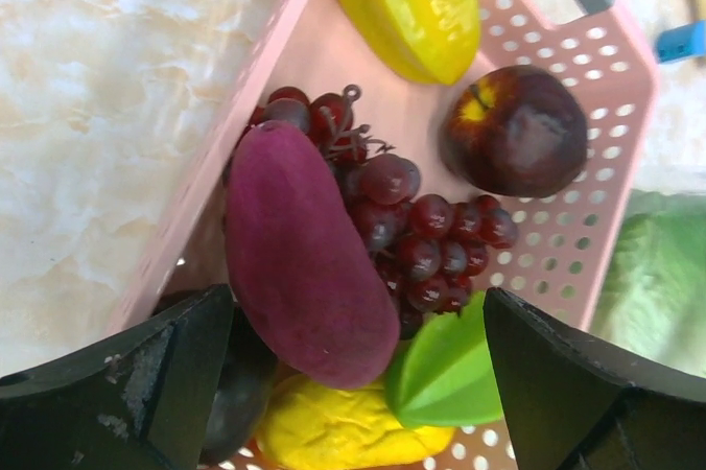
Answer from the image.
- If the yellow fruit @ (419, 28) were moved to exactly where the magenta sweet potato is, would it look bigger in the photo?
- yes
- If the photo were mistakenly rotated 180 degrees and then flipped left-to-right, which side of centre would the pink basket @ (594, 51) be on, right or left?
- right
- Imagine wiping the image blank with a sideways stroke beginning at the left border. Does the pink basket @ (594, 51) vanish ahead of the centre point?
- no
- After rotating the picture half a turn, is the magenta sweet potato on the right or left of the yellow fruit @ (419, 28)?
- right
- If I drag the yellow fruit @ (419, 28) straight away from the magenta sweet potato, which way does it move in the image, left or right?
- right
